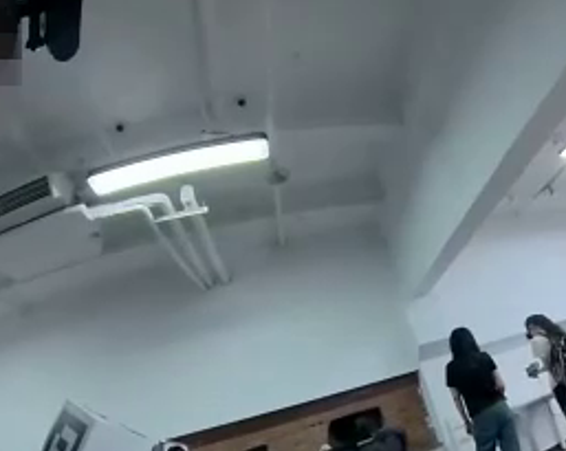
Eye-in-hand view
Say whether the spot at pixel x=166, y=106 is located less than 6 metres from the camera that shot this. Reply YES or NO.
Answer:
YES
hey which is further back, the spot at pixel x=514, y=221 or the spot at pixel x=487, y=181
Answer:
The spot at pixel x=514, y=221
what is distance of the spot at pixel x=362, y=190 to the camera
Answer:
Approximately 3.37 metres
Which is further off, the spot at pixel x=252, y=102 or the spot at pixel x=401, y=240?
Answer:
The spot at pixel x=401, y=240
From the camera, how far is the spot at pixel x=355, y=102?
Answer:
Approximately 2.72 metres
